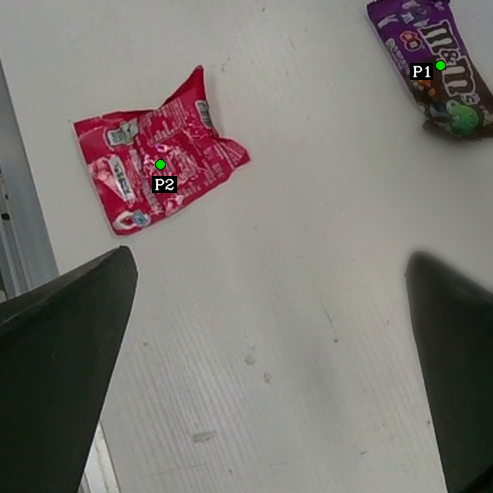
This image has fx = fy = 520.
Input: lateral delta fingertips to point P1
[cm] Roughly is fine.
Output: 10 centimeters to the right.
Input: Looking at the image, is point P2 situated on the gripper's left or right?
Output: Left.
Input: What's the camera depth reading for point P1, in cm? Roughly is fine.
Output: 35 centimeters.
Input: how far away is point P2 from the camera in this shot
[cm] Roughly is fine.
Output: 35 centimeters.
